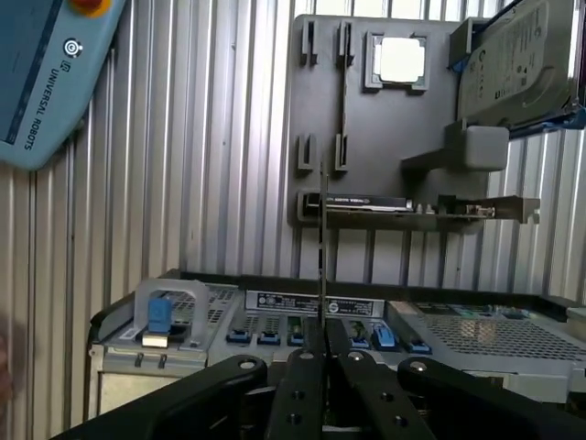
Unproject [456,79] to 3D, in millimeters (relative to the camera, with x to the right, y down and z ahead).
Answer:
(171, -151, 371)

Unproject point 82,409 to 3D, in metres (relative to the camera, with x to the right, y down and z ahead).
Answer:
(-0.226, 0.200, 0.385)

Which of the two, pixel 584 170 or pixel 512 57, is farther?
pixel 584 170

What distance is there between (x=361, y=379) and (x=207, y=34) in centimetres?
37.7

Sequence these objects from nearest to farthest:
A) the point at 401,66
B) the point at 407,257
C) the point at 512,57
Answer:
the point at 512,57
the point at 401,66
the point at 407,257

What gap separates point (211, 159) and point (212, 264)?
0.109 meters

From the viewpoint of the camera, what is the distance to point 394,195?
37.6cm

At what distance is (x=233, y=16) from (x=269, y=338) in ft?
1.050

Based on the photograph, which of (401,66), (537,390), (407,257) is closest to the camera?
(537,390)

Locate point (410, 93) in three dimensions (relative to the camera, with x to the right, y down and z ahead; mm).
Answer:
(122, -135, 370)

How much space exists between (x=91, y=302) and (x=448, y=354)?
0.347 meters

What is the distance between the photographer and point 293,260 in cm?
38.1

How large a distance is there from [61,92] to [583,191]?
540 millimetres

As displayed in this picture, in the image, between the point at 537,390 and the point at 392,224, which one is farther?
the point at 392,224

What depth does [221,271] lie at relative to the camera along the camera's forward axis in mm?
380

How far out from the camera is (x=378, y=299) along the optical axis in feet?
1.223

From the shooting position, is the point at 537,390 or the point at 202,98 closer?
the point at 537,390

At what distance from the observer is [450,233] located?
38.5 centimetres

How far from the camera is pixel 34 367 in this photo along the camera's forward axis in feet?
1.258

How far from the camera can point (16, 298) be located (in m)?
0.379

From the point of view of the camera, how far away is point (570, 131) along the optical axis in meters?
0.382

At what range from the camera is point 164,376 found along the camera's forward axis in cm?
21.7

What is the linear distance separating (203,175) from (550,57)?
1.004 feet
